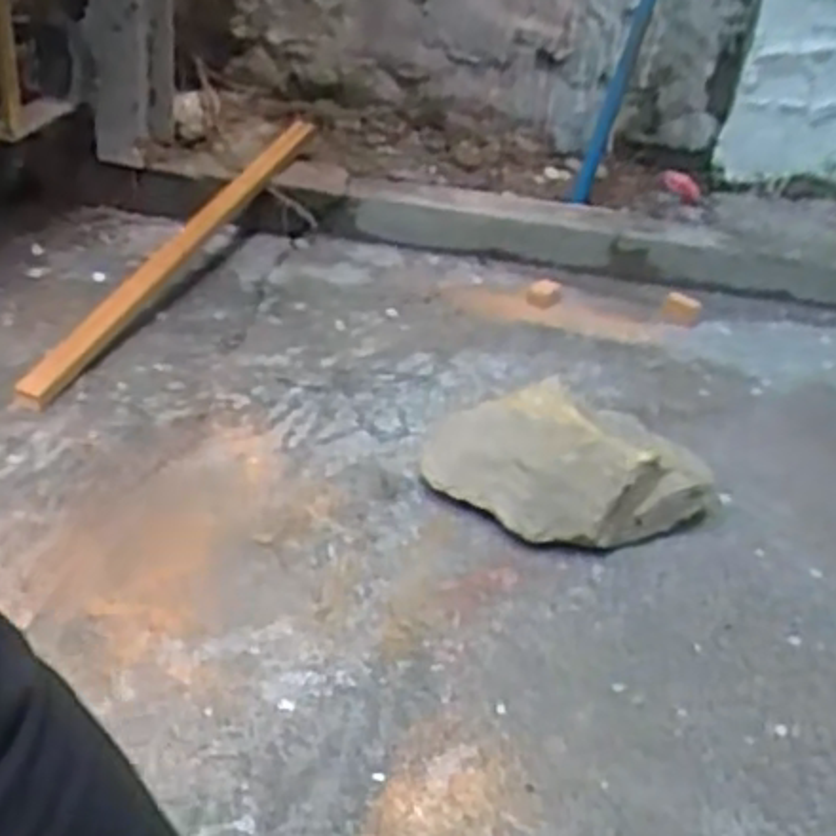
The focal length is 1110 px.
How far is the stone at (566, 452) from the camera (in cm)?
93.7
